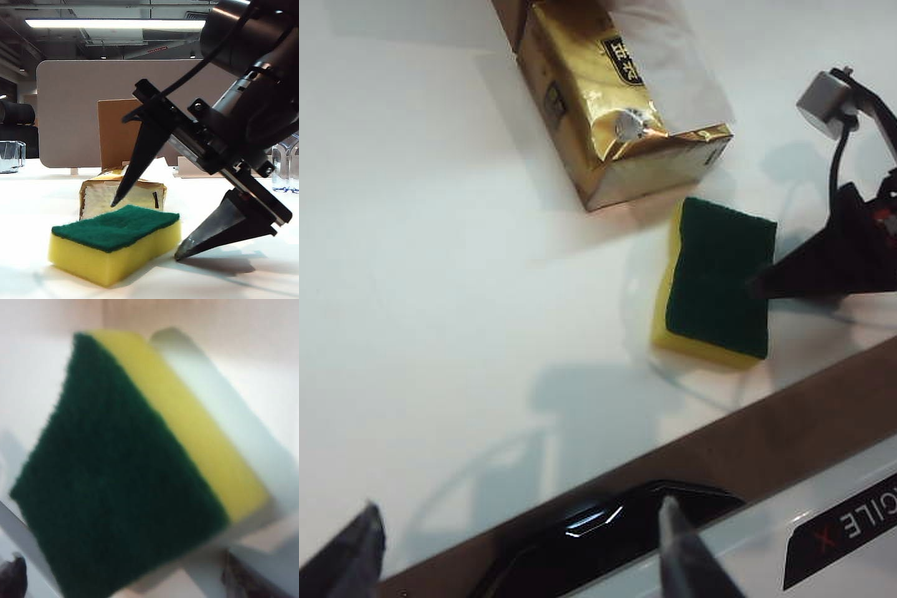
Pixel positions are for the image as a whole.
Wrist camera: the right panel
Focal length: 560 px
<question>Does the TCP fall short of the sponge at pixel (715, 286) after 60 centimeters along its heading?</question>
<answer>No.</answer>
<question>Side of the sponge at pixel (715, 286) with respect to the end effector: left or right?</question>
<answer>Right.</answer>
